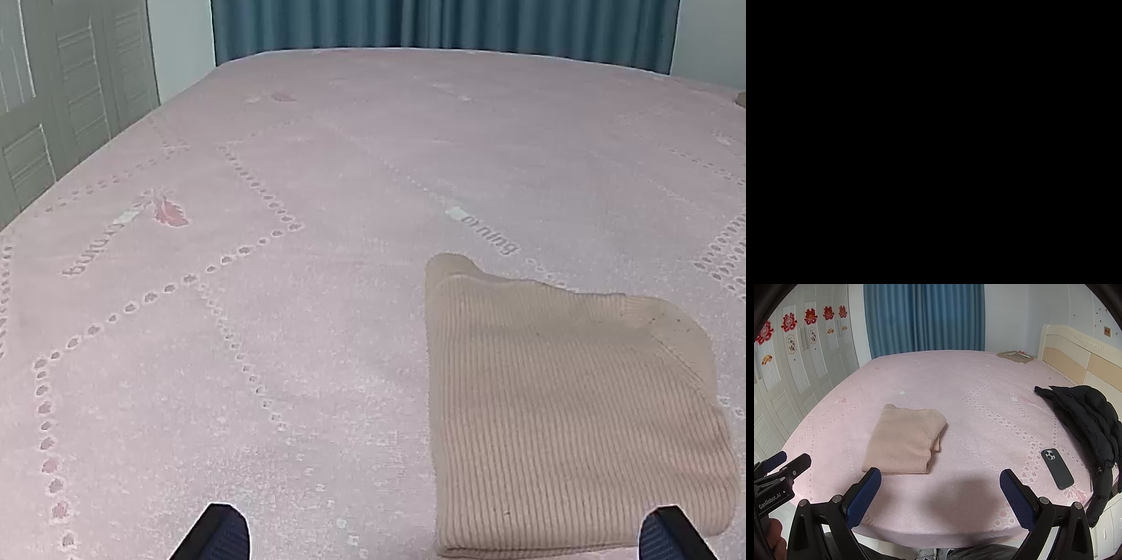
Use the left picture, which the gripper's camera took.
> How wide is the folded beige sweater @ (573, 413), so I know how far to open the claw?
roughly 19.6 centimetres
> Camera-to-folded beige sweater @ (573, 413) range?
roughly 34.5 centimetres
